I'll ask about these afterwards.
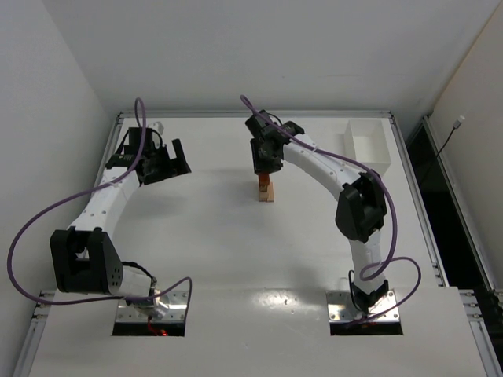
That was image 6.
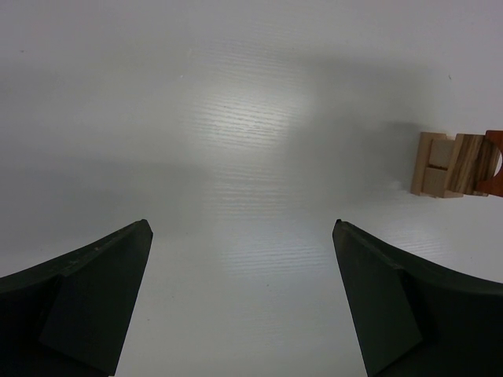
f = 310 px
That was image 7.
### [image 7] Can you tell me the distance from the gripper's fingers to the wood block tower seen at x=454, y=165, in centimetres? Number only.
27.9

